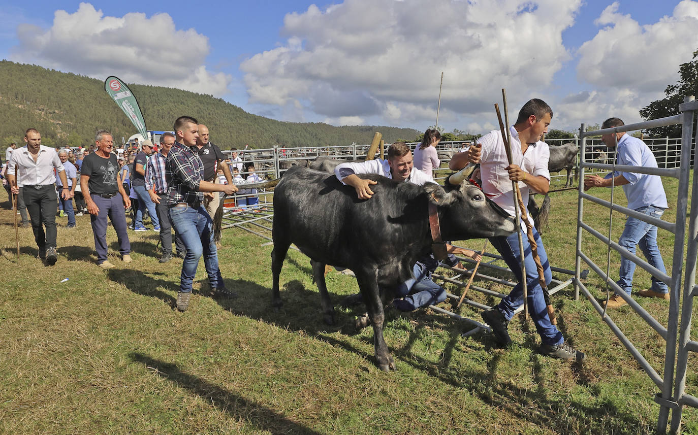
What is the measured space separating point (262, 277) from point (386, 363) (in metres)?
3.30

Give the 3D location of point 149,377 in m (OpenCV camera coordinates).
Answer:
(-1.78, 1.43, 3.48)

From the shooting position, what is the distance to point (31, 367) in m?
3.66

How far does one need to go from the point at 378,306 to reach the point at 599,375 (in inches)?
77.3

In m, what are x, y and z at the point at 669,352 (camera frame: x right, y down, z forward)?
(2.04, 0.86, 2.49)

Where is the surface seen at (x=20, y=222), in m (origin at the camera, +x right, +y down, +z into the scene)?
(-9.64, 0.15, 11.48)

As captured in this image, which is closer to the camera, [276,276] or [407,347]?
[407,347]

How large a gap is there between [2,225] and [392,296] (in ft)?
40.8

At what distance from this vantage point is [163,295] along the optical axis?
557 centimetres

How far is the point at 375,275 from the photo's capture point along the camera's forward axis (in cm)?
373

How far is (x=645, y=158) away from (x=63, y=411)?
20.4 feet

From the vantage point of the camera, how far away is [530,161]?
357 cm

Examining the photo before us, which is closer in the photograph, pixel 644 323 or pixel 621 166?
pixel 621 166

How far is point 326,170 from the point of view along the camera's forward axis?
10406 mm

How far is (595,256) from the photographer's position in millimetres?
6551

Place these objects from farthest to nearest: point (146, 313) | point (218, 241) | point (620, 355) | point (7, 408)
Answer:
point (218, 241)
point (146, 313)
point (620, 355)
point (7, 408)

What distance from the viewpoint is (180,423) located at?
9.62 feet

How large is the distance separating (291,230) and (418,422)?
7.99 ft

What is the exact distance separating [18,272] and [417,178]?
22.3 ft

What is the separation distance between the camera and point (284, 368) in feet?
11.9

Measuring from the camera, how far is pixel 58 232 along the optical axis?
9828 mm

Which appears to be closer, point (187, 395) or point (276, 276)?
point (187, 395)

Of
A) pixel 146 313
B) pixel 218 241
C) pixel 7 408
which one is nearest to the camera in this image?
pixel 7 408
